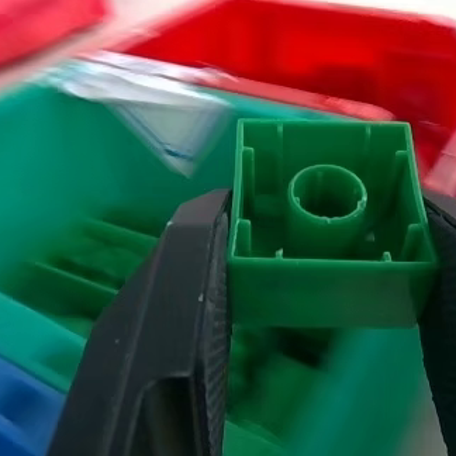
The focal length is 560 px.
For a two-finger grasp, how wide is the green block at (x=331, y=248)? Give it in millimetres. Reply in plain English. It's about 30 mm across.
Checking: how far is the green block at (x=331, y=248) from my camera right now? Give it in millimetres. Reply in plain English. Estimated at 96 mm.
